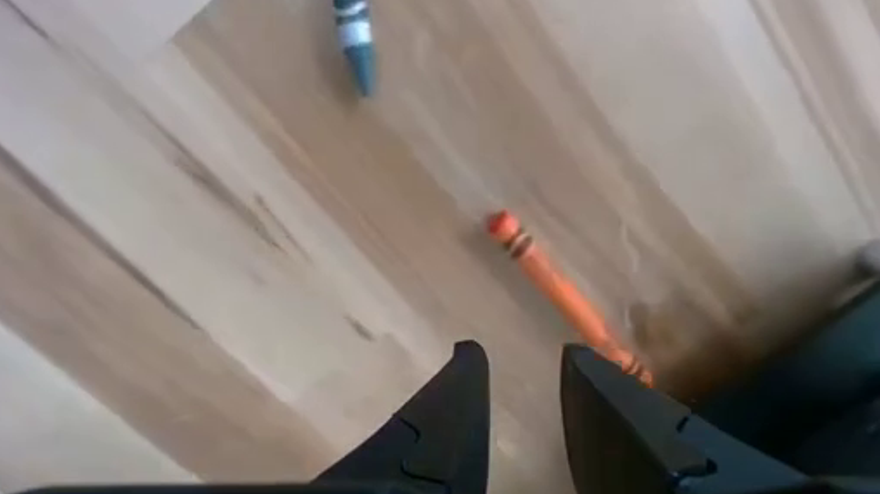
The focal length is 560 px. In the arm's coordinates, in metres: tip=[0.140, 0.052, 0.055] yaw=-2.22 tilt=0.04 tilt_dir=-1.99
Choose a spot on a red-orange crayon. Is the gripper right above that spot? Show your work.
Red-orange crayon: at (579, 312)
Going straight down, the gripper lands at: (506, 252)
Gap right in the picture: about 0.024 m
Gap up in the picture: about -0.021 m
Picture right, in the arm's axes = (cos(yaw), sin(yaw)) = (cos(-2.22), sin(-2.22)) = (-0.605, -0.797)
Picture up, in the arm's axes = (-sin(yaw), cos(yaw)) = (0.797, -0.605)
Move = gap right * picture right + gap up * picture up = 0.024 * (-0.605, -0.797) + (-0.021) * (0.797, -0.605) = (-0.031, -0.006) m
New position = tip + move = (0.140, 0.052) + (-0.031, -0.006) = (0.109, 0.046) m
Length of the move = sqrt((-0.031)^2 + (-0.006)^2) = 0.032 m
Lined up (within 0.02 m)? 0.032 >= 0.02, so no
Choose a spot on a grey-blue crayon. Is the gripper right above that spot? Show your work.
Grey-blue crayon: at (352, 9)
Going straight down, the gripper lands at: (506, 252)
Gap right in the picture: about -0.041 m
Gap up in the picture: about 0.068 m
Picture right, in the arm's axes = (cos(yaw), sin(yaw)) = (cos(-2.22), sin(-2.22)) = (-0.605, -0.797)
Picture up, in the arm's axes = (-sin(yaw), cos(yaw)) = (0.797, -0.605)
Move = gap right * picture right + gap up * picture up = -0.041 * (-0.605, -0.797) + 0.068 * (0.797, -0.605) = (0.079, -0.008) m
New position = tip + move = (0.140, 0.052) + (0.079, -0.008) = (0.219, 0.044) m
Length of the move = sqrt(0.079^2 + (-0.008)^2) = 0.079 m
Lined up (within 0.02 m)? 0.079 >= 0.02, so no
